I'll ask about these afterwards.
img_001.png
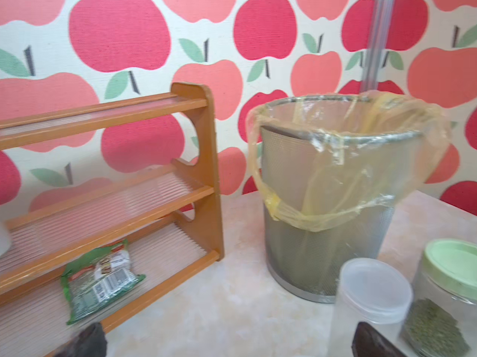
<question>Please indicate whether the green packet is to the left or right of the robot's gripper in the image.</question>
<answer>left</answer>
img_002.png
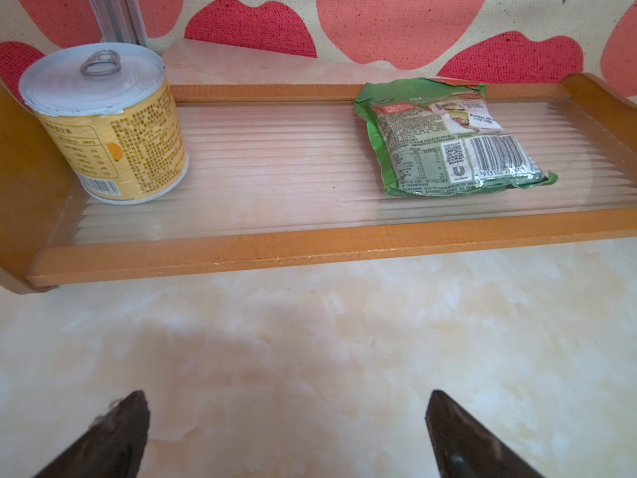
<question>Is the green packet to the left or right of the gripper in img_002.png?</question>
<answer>right</answer>
